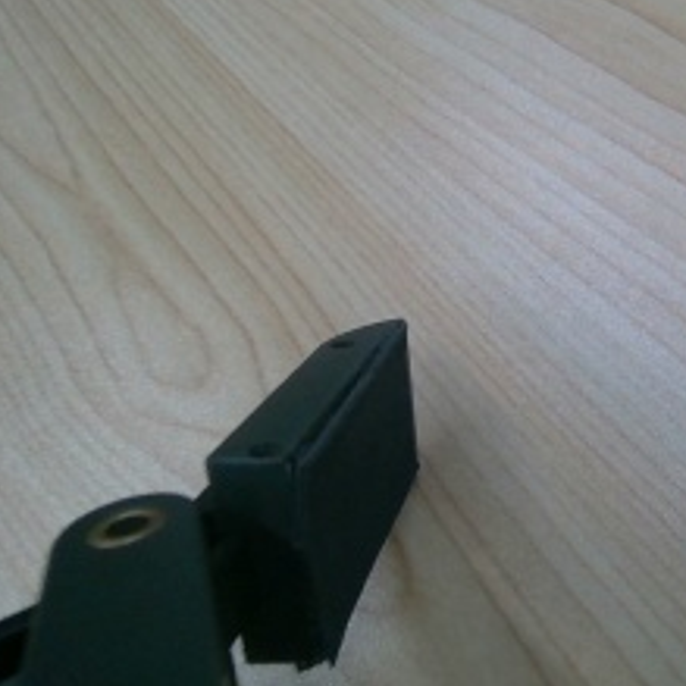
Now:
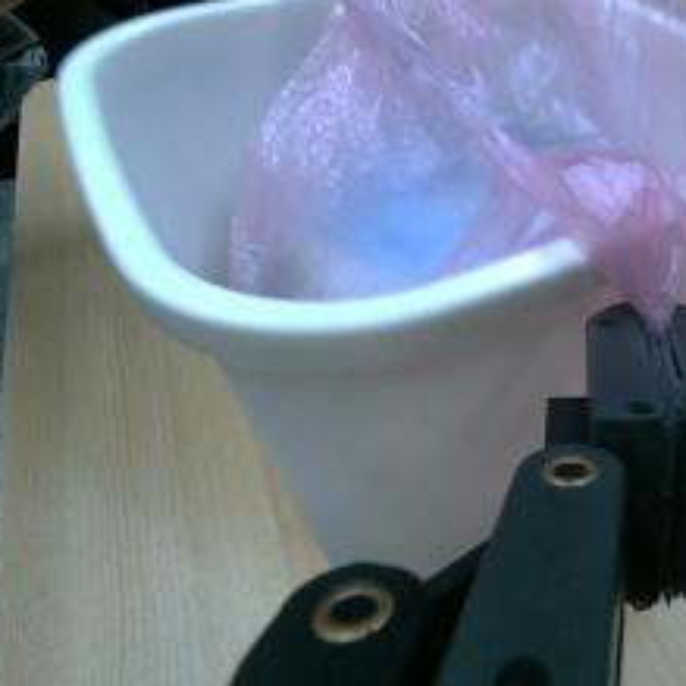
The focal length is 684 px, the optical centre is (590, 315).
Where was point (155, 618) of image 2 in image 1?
out of view
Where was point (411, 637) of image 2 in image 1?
on the gripper
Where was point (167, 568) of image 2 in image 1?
out of view
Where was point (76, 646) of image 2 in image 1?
out of view
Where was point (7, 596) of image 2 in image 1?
out of view
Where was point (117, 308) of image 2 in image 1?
out of view
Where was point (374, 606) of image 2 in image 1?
on the gripper
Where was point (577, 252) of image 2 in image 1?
out of view
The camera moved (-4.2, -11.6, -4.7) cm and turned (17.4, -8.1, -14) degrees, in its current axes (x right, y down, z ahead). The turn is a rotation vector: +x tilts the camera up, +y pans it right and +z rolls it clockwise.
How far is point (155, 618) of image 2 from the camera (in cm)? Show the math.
Match in image 1: out of view, so can't triangulate
Depth by eye ~ 20.8 cm
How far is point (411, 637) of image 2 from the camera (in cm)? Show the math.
Match in image 1: it moves with the camera, so can't triangulate
Depth by eye ~ 5.3 cm
